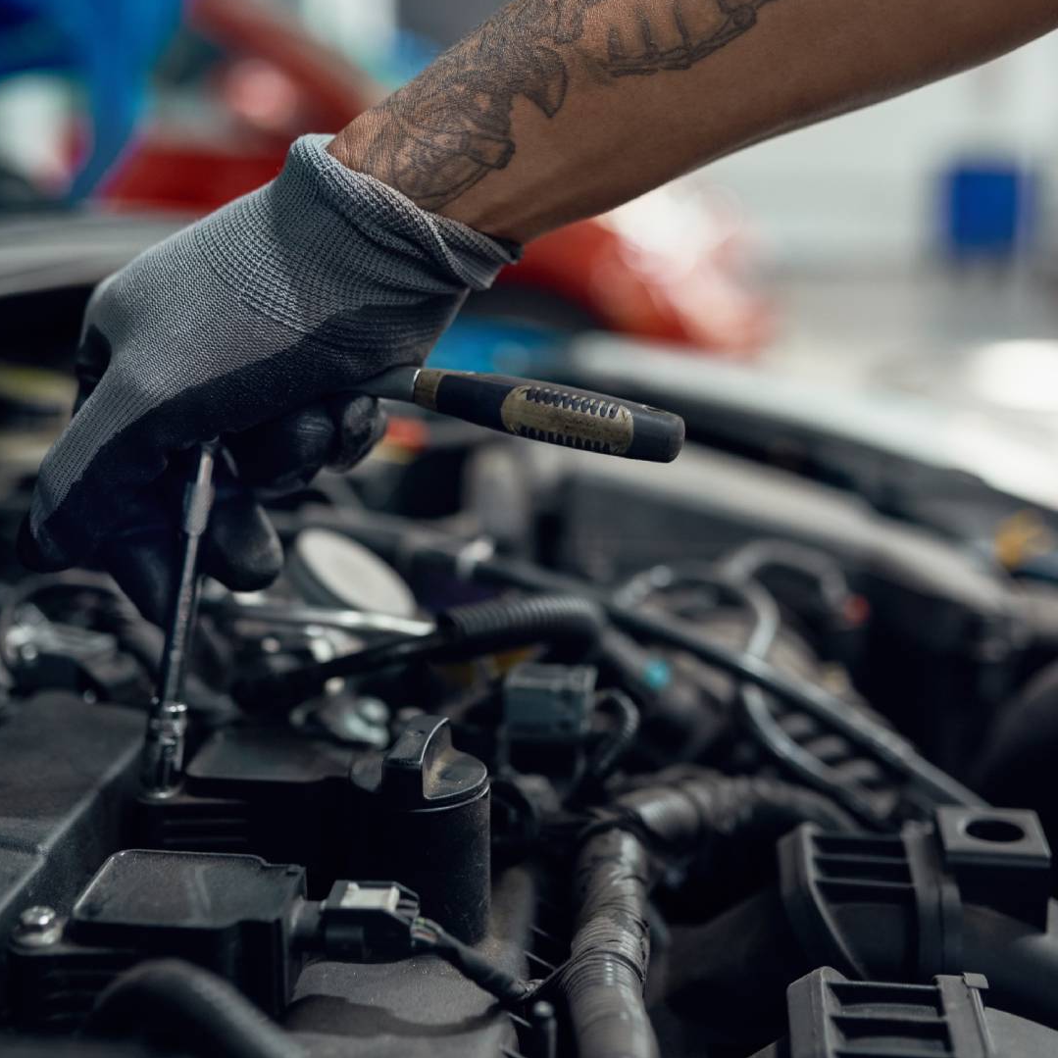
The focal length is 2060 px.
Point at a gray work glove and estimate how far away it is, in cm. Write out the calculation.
Location: (243, 366)
Edges: (42, 567), (409, 200)
Apparent span = sqrt((409 - 42)^2 + (567 - 200)^2) = 519 px
True span: about 17.3 cm
Depth = focal length * true span / apparent span = 2060 * 17.3 / 519 = 68.7 cm
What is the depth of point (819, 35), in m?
0.667
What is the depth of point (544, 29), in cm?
68.4
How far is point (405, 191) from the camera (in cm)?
68.9
